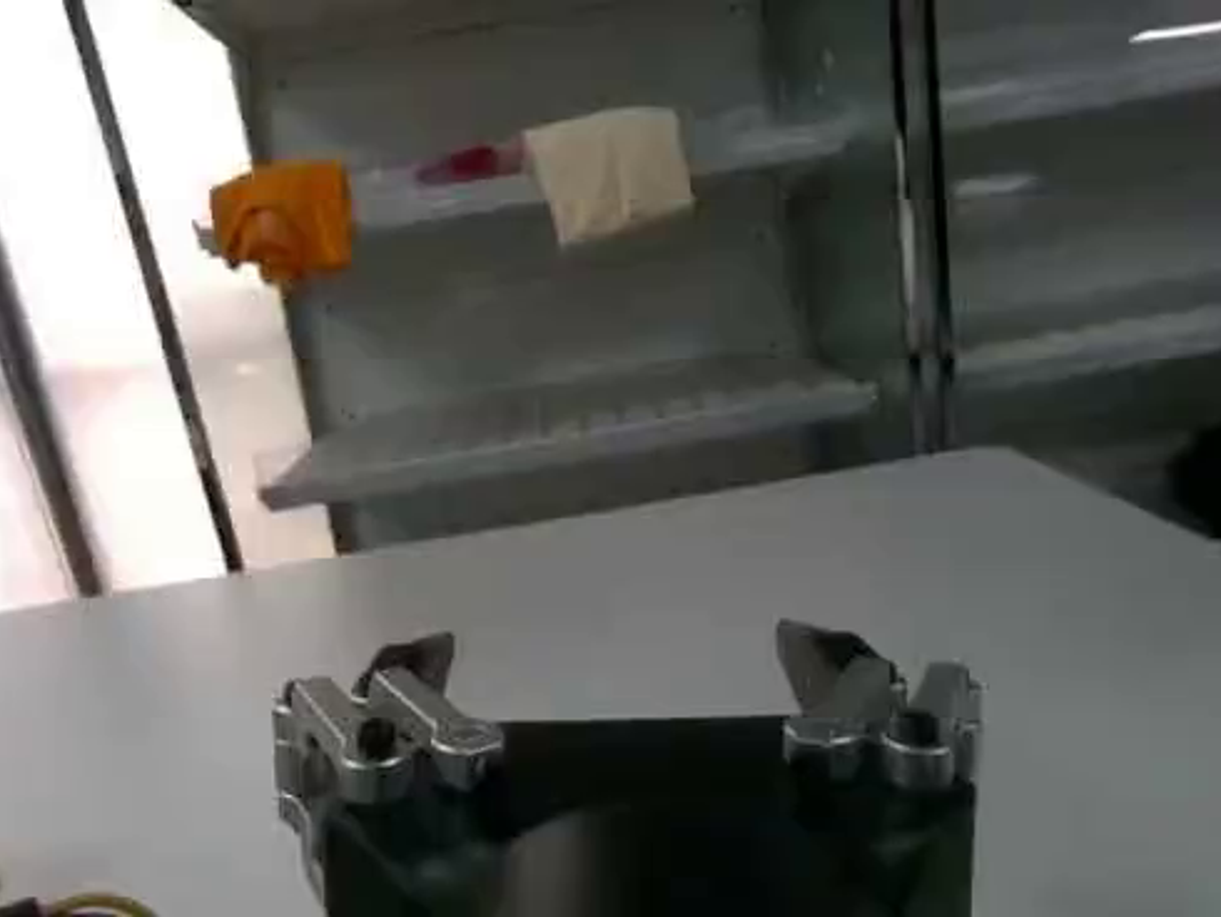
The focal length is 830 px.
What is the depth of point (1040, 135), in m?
1.45
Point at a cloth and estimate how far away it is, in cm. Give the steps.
Location: (609, 168)
Edges: (542, 189), (683, 156)
Span in pixels = √((683 - 542)² + (189 - 156)²) = 145 px
Actual span ≈ 19.4 cm
Depth = focal length · actual span / span in pixels = 830 · 19.4 / 145 = 111.0 cm
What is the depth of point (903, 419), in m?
1.13
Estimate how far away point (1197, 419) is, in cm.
155.8
